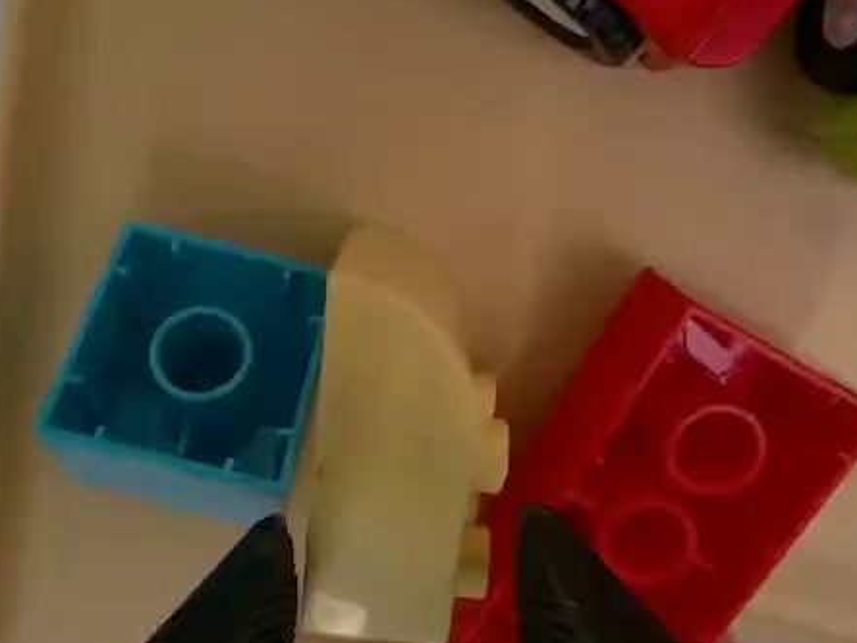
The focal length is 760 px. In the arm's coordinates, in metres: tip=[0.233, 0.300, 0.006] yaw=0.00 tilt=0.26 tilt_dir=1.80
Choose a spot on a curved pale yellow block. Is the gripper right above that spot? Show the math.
Curved pale yellow block: at (392, 435)
Spot straight below the gripper: (408, 551)
Offset right in the picture ≈ -0.001 m
Offset up in the picture ≈ 0.016 m
Picture right, in the arm's axes = (cos(yaw), sin(yaw)) = (cos(0.00), sin(0.00)) = (1.000, 0.000)
Picture up, in the arm's axes = (-sin(yaw), cos(yaw)) = (0.000, 1.000)
Move = offset right × picture right + offset up × picture up = -0.001 × (1.000, 0.000) + 0.016 × (0.000, 1.000) = (-0.001, 0.016) m
Target = tip + move = (0.233, 0.300) + (-0.001, 0.016) = (0.232, 0.316) m
Length of the move = √((-0.001)² + 0.016²) = 0.016 m
Lined up (within 0.02 m)? 0.016 < 0.02, so yes
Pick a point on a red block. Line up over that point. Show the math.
Red block: at (697, 464)
Spot straight below the gripper: (408, 551)
Offset right in the picture ≈ 0.040 m
Offset up in the picture ≈ 0.006 m
Picture right, in the arm's axes = (cos(yaw), sin(yaw)) = (cos(0.00), sin(0.00)) = (1.000, 0.000)
Picture up, in the arm's axes = (-sin(yaw), cos(yaw)) = (0.000, 1.000)
Move = offset right × picture right + offset up × picture up = 0.040 × (1.000, 0.000) + 0.006 × (0.000, 1.000) = (0.040, 0.006) m
Target = tip + move = (0.233, 0.300) + (0.040, 0.006) = (0.273, 0.306) m
Length of the move = √(0.040² + 0.006²) = 0.040 m
Lined up already (within 0.02 m)? 0.040 ≥ 0.02, so no
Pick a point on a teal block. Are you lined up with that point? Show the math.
Teal block: at (199, 356)
Spot straight below the gripper: (408, 551)
Offset right in the picture ≈ -0.030 m
Offset up in the picture ≈ 0.021 m
Picture right, in the arm's axes = (cos(yaw), sin(yaw)) = (cos(0.00), sin(0.00)) = (1.000, 0.000)
Picture up, in the arm's axes = (-sin(yaw), cos(yaw)) = (0.000, 1.000)
Move = offset right × picture right + offset up × picture up = -0.030 × (1.000, 0.000) + 0.021 × (0.000, 1.000) = (-0.030, 0.021) m
Target = tip + move = (0.233, 0.300) + (-0.030, 0.021) = (0.203, 0.321) m
Length of the move = √((-0.030)² + 0.021²) = 0.037 m
Lined up (within 0.02 m)? 0.037 ≥ 0.02, so no
